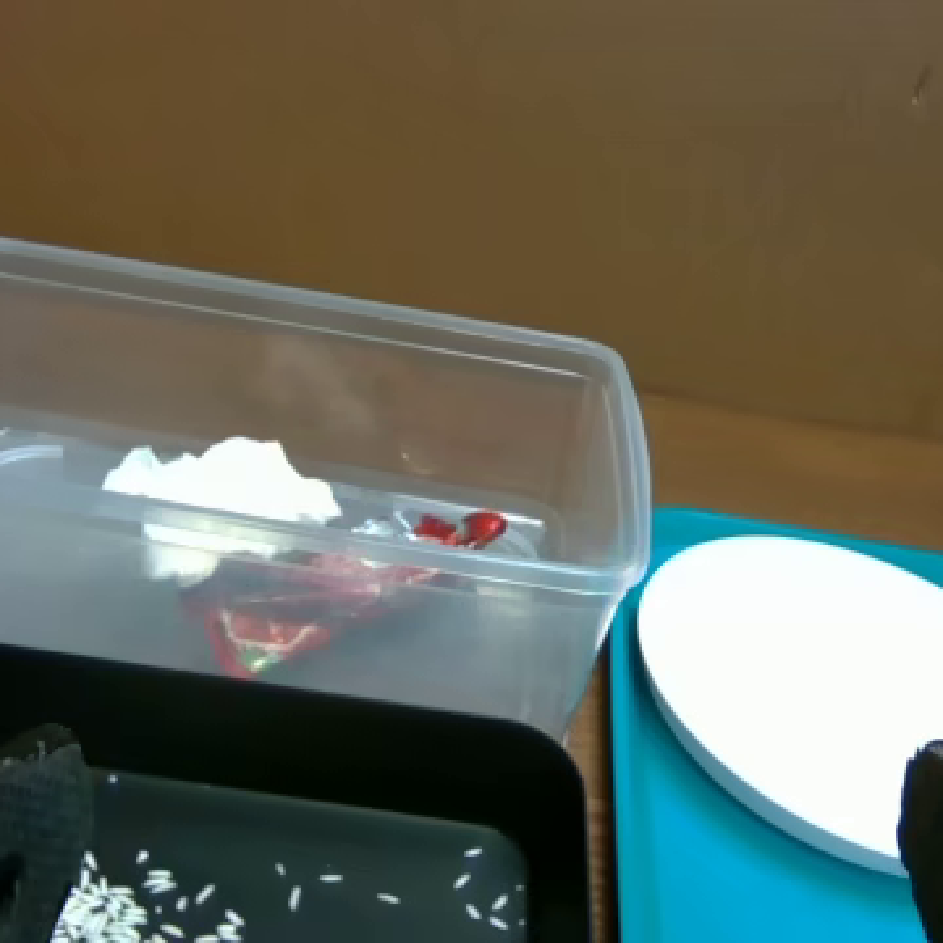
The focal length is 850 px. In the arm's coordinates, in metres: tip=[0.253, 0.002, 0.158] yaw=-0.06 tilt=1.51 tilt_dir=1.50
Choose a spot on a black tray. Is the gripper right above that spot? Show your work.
Black tray: at (278, 787)
Spot straight below the gripper: below the image
Error right in the image ≈ -0.045 m
Error up in the image ≈ 0.123 m
Image right, in the arm's axes = (cos(yaw), sin(yaw)) = (cos(-0.06), sin(-0.06)) = (0.998, -0.060)
Image up, in the arm's axes = (-sin(yaw), cos(yaw)) = (0.060, 0.998)
Move = error right · image right + error up · image up = -0.045 · (0.998, -0.060) + 0.123 · (0.060, 0.998) = (-0.038, 0.125) m
New position = tip + move = (0.253, 0.002) + (-0.038, 0.125) = (0.215, 0.127) m
Distance to move = √((-0.038)² + 0.125²) = 0.131 m
Lined up (within 0.02 m)? 0.131 ≥ 0.02, so no
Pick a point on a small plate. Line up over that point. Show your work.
Small plate: at (826, 664)
Spot straight below the gripper: below the image
Error right in the image ≈ 0.173 m
Error up in the image ≈ 0.219 m
Image right, in the arm's axes = (cos(yaw), sin(yaw)) = (cos(-0.06), sin(-0.06)) = (0.998, -0.060)
Image up, in the arm's axes = (-sin(yaw), cos(yaw)) = (0.060, 0.998)
Move = error right · image right + error up · image up = 0.173 · (0.998, -0.060) + 0.219 · (0.060, 0.998) = (0.186, 0.208) m
New position = tip + move = (0.253, 0.002) + (0.186, 0.208) = (0.439, 0.210) m
Distance to move = √(0.186² + 0.208²) = 0.279 m
Already lined up (within 0.02 m)? 0.279 ≥ 0.02, so no
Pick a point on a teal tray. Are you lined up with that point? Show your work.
Teal tray: at (726, 881)
Spot straight below the gripper: below the image
Error right in the image ≈ 0.105 m
Error up in the image ≈ 0.109 m
Image right, in the arm's axes = (cos(yaw), sin(yaw)) = (cos(-0.06), sin(-0.06)) = (0.998, -0.060)
Image up, in the arm's axes = (-sin(yaw), cos(yaw)) = (0.060, 0.998)
Move = error right · image right + error up · image up = 0.105 · (0.998, -0.060) + 0.109 · (0.060, 0.998) = (0.111, 0.102) m
New position = tip + move = (0.253, 0.002) + (0.111, 0.102) = (0.364, 0.104) m
Distance to move = √(0.111² + 0.102²) = 0.151 m
Lined up (within 0.02 m)? 0.151 ≥ 0.02, so no
